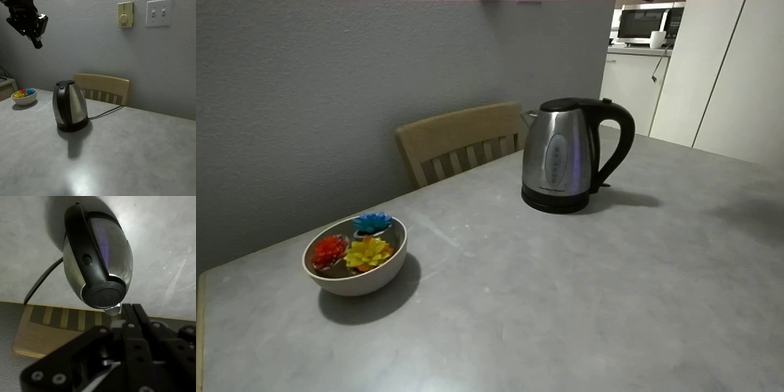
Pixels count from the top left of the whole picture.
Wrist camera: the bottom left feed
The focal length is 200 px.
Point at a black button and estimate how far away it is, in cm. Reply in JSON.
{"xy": [87, 259], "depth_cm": 31.5}
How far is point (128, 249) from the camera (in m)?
0.405
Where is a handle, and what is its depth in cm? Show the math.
Pixel: (77, 231)
Opposite edges: (68, 208), (99, 284)
Size in pixels = √((99 - 68)² + (284 - 208)²) = 82 px
Real size ≈ 13.8 cm
Depth = focal length · real size / size in pixels = 200 · 13.8 / 82 = 33.7 cm
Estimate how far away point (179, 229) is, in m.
0.528
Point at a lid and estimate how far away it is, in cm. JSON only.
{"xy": [104, 295], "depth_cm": 36.0}
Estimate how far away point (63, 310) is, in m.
0.722
